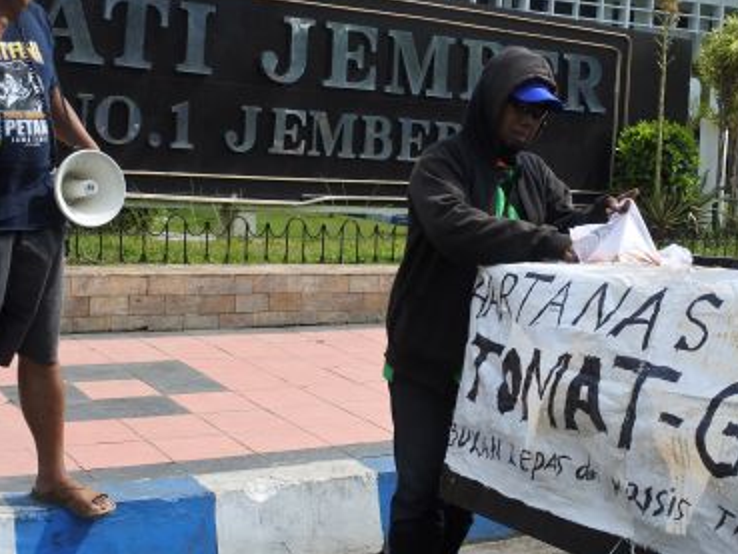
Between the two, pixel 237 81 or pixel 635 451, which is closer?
pixel 635 451

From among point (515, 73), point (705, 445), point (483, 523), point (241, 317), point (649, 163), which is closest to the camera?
point (705, 445)

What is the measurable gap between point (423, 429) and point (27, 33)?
1.81m

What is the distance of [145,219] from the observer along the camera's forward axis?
10.7m

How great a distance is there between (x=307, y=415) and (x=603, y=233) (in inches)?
121

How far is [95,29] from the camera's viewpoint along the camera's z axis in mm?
10534

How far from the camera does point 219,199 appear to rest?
36.5 feet

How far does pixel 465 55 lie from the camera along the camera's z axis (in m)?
12.4

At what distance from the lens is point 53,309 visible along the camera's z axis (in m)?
4.20

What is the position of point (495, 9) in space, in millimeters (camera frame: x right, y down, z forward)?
(1305, -2777, 12901)

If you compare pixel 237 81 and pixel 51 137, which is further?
pixel 237 81

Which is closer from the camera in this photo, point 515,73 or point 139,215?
point 515,73

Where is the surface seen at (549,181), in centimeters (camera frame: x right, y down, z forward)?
(57, -30, 391)

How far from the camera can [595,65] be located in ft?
43.6

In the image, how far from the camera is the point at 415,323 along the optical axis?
3.60m

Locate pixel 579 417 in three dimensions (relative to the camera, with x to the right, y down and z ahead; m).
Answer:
(0.52, 0.35, 3.12)

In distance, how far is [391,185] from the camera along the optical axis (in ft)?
40.2

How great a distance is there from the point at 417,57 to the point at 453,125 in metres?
0.79

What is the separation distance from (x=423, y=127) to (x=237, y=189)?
209 cm

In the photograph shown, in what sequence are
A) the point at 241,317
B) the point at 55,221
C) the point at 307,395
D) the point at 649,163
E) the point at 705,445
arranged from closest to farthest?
the point at 705,445
the point at 55,221
the point at 307,395
the point at 241,317
the point at 649,163

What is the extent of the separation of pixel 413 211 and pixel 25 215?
1282mm

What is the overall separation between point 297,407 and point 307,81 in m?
5.68

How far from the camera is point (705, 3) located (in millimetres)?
37900
